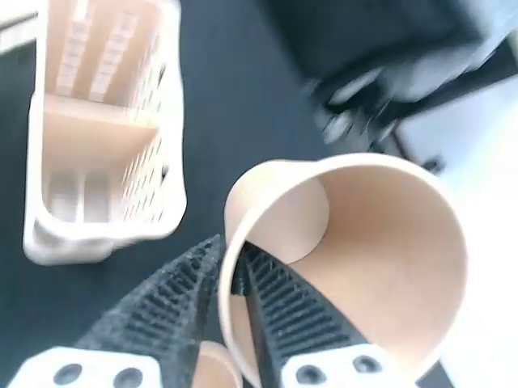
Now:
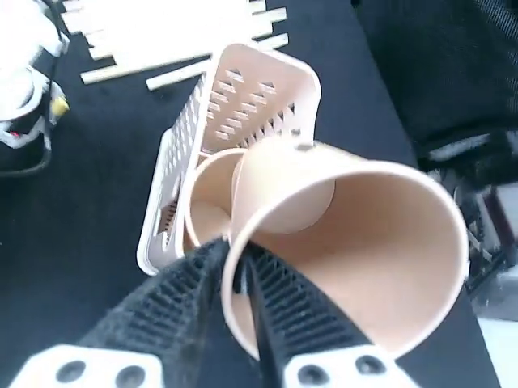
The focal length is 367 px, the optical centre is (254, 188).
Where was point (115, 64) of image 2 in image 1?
out of view
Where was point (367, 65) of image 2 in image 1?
[245, 17]
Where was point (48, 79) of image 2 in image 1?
out of view
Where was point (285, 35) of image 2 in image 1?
out of view
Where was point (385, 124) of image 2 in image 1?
[273, 74]
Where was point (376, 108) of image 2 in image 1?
[262, 60]
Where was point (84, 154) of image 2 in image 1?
out of view
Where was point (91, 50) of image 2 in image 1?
out of view
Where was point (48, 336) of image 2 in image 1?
out of view
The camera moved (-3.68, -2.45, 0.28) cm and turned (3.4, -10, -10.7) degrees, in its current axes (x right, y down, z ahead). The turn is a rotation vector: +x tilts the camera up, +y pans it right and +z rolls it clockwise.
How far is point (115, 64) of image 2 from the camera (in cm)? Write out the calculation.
Match in image 1: out of view, so can't triangulate
Estimated depth ≈ 35.8 cm
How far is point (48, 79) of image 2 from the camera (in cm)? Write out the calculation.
Match in image 1: out of view, so can't triangulate
Estimated depth ≈ 21.7 cm
